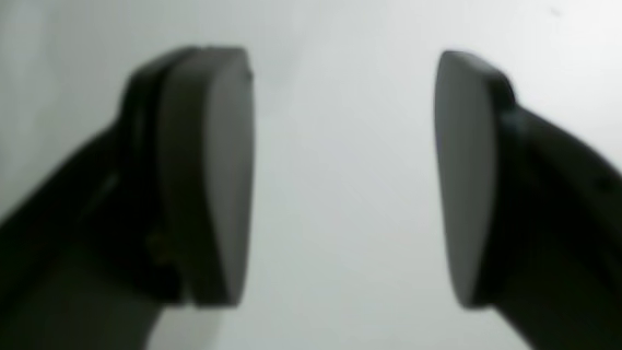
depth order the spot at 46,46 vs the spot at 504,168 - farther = spot at 46,46
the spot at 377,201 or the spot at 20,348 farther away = spot at 377,201
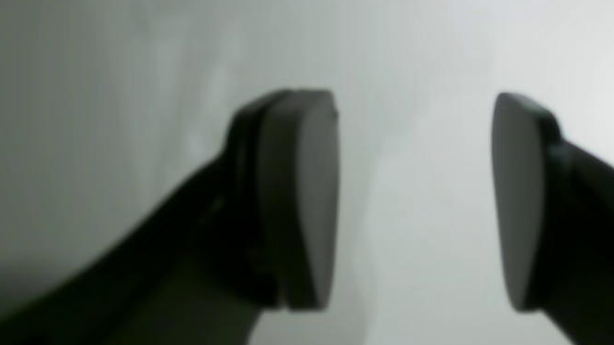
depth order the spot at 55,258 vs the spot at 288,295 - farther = spot at 55,258
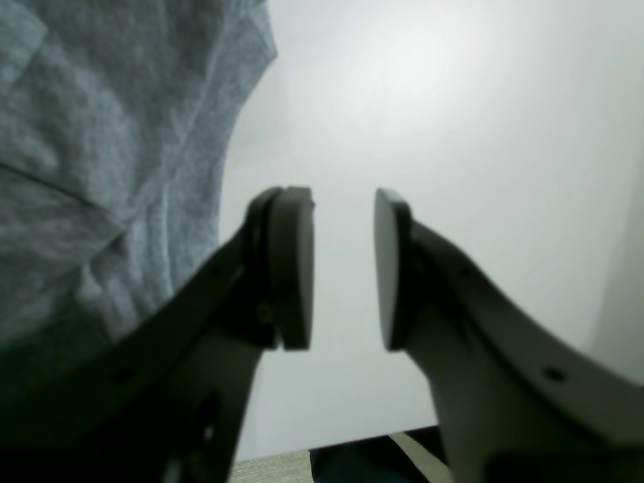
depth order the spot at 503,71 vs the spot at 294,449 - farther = spot at 503,71
